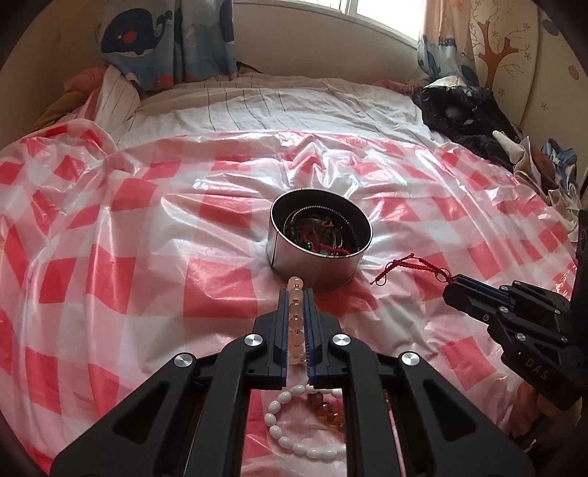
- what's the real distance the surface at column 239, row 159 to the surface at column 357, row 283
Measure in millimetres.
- Around 249 millimeters, point to point.
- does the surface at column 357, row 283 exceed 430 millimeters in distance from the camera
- No
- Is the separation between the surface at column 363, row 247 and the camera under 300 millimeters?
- Yes
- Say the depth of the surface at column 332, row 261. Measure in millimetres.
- It's about 176 millimeters away.
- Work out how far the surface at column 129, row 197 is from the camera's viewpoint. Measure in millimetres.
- Estimated at 199 millimeters.
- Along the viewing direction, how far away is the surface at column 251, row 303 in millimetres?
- Close to 164 millimeters.
